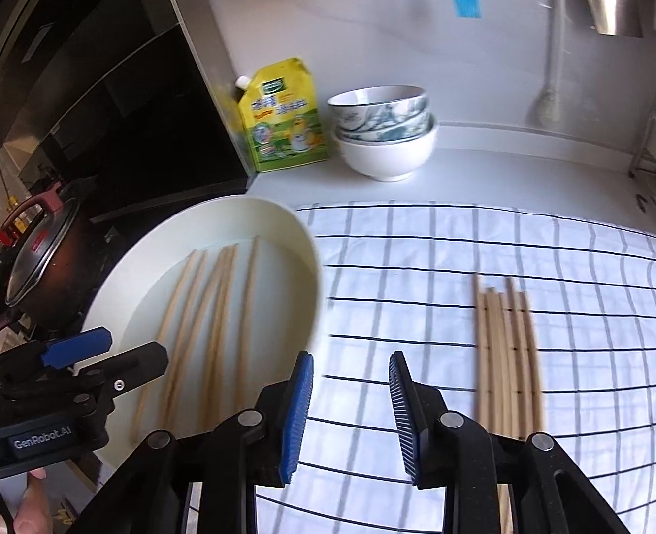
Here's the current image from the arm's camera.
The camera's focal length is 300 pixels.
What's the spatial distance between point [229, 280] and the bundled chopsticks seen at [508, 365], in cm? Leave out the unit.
27.8
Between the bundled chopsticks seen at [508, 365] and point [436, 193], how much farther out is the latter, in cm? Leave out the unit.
15.6
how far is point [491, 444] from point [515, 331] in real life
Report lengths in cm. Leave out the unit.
20.7
